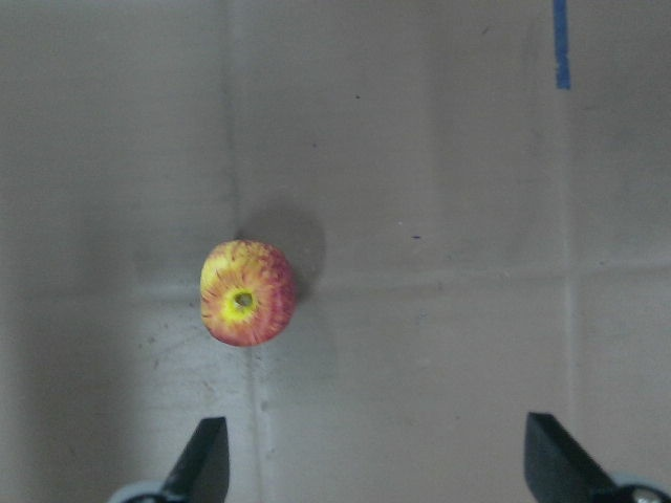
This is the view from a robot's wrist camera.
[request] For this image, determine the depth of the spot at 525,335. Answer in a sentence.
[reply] Along the camera's viewing axis, the spot at 525,335 is 303 mm out.
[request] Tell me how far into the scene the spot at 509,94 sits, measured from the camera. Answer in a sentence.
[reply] The picture puts the spot at 509,94 at a depth of 297 mm.
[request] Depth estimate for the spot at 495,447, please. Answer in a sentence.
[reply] The depth of the spot at 495,447 is 307 mm.
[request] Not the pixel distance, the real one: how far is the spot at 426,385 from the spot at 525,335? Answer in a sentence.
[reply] As the crow flies, the spot at 426,385 to the spot at 525,335 is 70 mm.
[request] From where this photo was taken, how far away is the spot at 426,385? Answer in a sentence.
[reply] The spot at 426,385 lies at roughly 306 mm from the camera.
